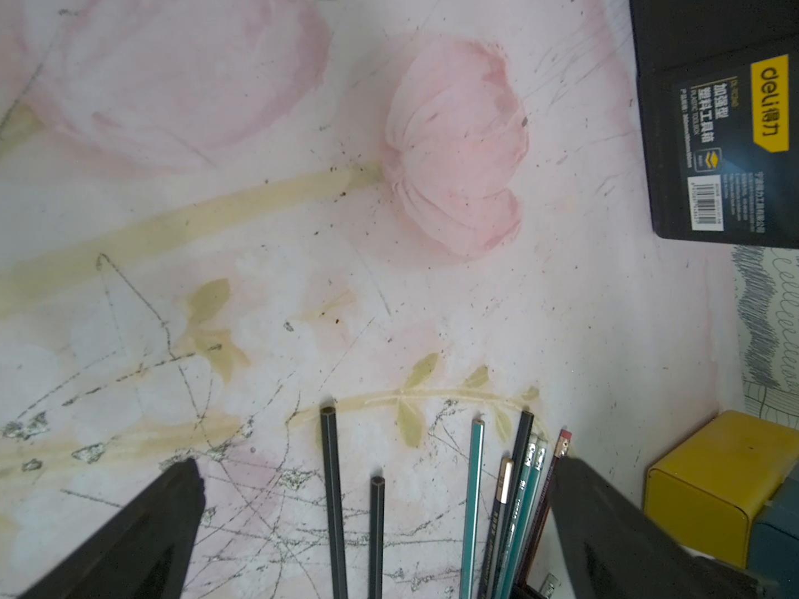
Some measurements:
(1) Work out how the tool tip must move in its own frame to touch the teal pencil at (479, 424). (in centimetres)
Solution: right 6.2 centimeters; down 9.3 centimeters; forward 10.2 centimeters
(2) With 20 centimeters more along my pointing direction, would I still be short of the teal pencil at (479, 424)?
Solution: no
